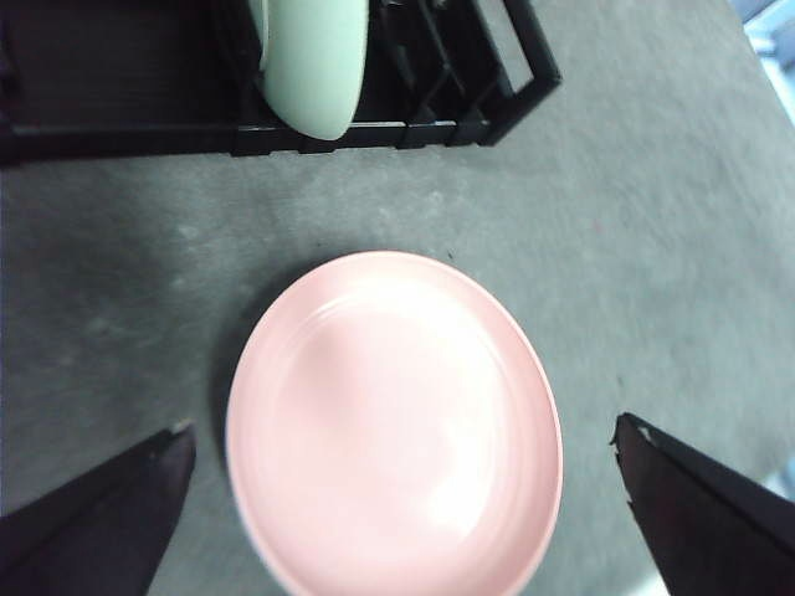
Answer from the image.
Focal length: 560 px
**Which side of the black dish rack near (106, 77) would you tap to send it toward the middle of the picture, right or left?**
Left.

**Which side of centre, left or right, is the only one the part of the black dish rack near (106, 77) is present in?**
Left.

